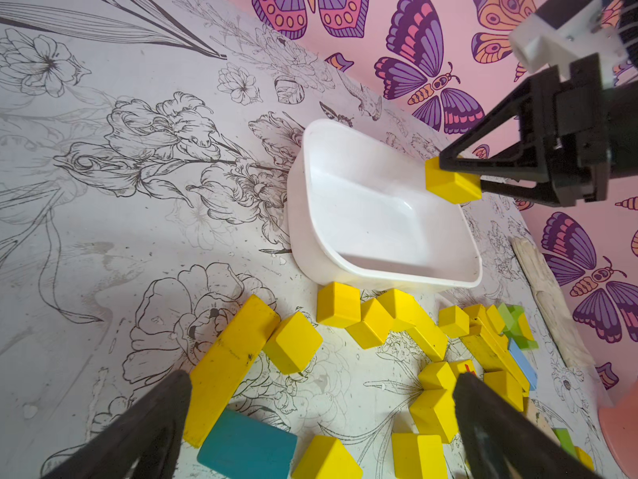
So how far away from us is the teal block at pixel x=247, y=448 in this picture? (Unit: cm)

16.3 cm.

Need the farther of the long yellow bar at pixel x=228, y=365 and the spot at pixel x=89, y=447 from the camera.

The long yellow bar at pixel x=228, y=365.

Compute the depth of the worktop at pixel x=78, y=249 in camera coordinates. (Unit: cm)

18.2 cm.

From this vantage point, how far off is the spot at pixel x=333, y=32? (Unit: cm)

47.5 cm.

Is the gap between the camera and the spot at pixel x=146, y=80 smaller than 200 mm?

No.

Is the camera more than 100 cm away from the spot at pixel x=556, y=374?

No.

